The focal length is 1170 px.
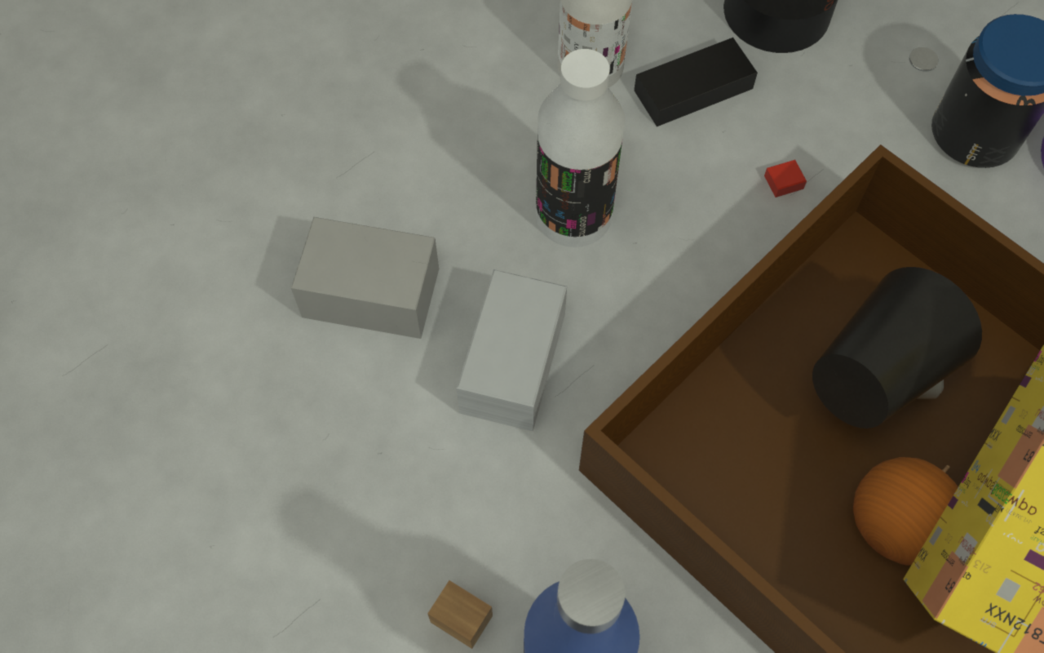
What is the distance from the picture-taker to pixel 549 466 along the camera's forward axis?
0.791 meters

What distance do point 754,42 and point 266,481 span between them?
0.514 m

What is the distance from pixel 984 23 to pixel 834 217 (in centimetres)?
26.5

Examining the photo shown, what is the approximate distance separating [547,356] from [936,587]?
278mm

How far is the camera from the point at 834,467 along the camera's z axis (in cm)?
78.8

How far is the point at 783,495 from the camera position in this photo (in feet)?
2.557

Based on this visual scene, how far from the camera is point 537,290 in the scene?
2.616 feet

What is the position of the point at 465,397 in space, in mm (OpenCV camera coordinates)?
(-38, 47, 778)

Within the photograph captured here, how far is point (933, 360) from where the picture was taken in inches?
28.46

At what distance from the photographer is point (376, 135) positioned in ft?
2.985

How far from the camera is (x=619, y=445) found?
795mm

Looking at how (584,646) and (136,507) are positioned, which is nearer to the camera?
(584,646)

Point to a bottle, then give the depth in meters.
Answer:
[582,614], 0.518 meters

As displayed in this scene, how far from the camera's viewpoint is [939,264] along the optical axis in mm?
845

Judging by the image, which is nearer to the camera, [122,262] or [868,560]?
[868,560]

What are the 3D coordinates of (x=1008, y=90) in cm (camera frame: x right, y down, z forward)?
(33.8, -16.4, 81.3)

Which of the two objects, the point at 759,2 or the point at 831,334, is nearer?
the point at 831,334

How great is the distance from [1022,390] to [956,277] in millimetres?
183

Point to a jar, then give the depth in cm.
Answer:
(994, 94), 82.2 cm
